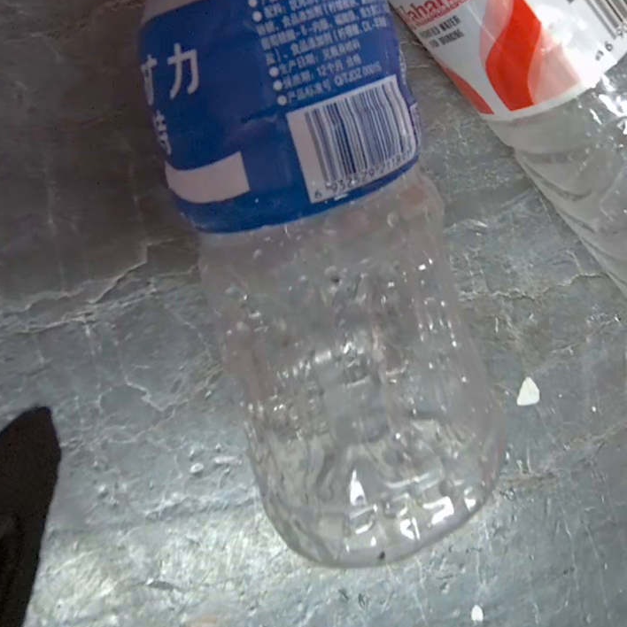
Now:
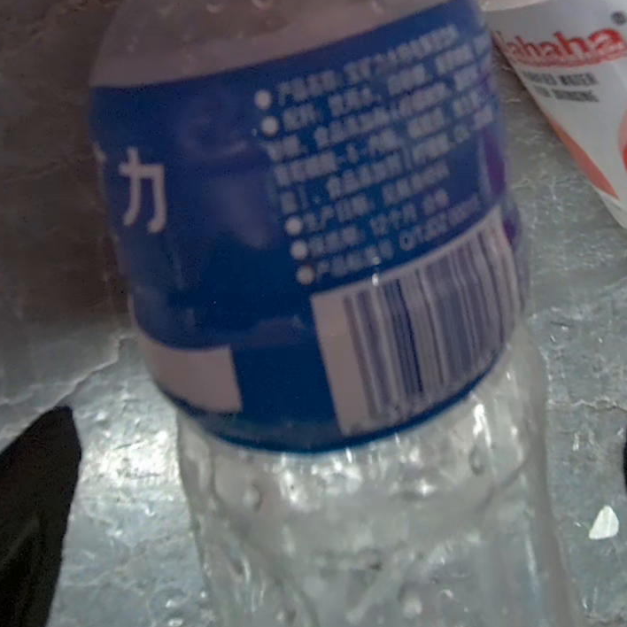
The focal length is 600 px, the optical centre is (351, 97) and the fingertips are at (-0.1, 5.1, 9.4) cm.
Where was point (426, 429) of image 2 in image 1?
[362, 206]
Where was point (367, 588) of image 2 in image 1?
[337, 319]
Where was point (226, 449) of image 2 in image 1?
[237, 240]
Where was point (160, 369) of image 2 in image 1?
[195, 186]
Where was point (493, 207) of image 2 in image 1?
[391, 73]
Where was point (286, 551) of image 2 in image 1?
[283, 292]
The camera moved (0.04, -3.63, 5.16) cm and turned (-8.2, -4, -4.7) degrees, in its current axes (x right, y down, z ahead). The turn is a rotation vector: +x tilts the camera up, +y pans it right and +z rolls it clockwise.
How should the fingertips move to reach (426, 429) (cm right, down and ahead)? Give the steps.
Match in image 1: (362, 206)
Lens distortion: small
Corrected for the turn = (362, 206) rotated by (8.2, 4, 4.7) degrees = (398, 121)
Shift in y = 121 − 429 = -308 px
Pixels from centre = 121 − 97 = 24 px
Depth = (focal length × move down − pixels from centre × move ahead) ÷ shift = (600 × (-3.63) − 24 × 5.16) ÷ (-308) = (-2178 − 123.84) ÷ (-308) = -2301.84 ÷ (-308) = 7.5 cm
Right of the camera ≈ 0.9 cm
Down from the camera ≈ 3.9 cm
From the fingertips = (right, down, depth) − fingertips = (0.9, 3.9, 7.5) − (-0.1, 5.1, 9.4) = (1.0, -1.2, -1.9) cm
Between the fingers? no
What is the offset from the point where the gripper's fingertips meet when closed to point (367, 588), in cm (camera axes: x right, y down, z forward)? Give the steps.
Match in image 1: (337, 319)
Lens distortion: small
Corrected for the turn = (337, 319) rotated by (8.2, 4, 4.7) degrees = (365, 226)
Shift in y = 226 − 588 = -362 px
Pixels from centre = 226 − 97 = 129 px
Depth = (focal length × move down − pixels from centre × move ahead) ÷ shift = (600 × (-3.63) − 129 × 5.16) ÷ (-362) = (-2178 − 665.64) ÷ (-362) = -2843.64 ÷ (-362) = 7.9 cm
Right of the camera ≈ 0.2 cm
Down from the camera ≈ 6.0 cm
From the fingertips = (right, down, depth) − fingertips = (0.2, 6.0, 7.9) − (-0.1, 5.1, 9.4) = (0.3, 0.9, -1.5) cm
Between the fingers? yes
